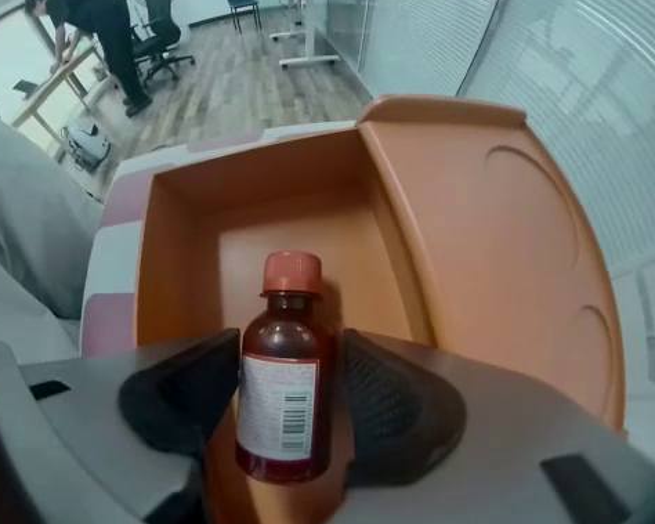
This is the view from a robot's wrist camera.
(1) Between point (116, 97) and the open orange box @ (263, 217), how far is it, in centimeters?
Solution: Around 288.7 centimeters
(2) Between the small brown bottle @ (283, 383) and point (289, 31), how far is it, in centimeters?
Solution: Around 291.5 centimeters
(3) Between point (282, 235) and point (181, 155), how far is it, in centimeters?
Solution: Around 14.1 centimeters
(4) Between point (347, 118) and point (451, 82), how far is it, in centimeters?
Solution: Around 71.4 centimeters
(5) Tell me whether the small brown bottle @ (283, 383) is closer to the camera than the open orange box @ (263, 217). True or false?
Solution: True
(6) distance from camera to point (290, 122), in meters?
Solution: Around 1.146 meters
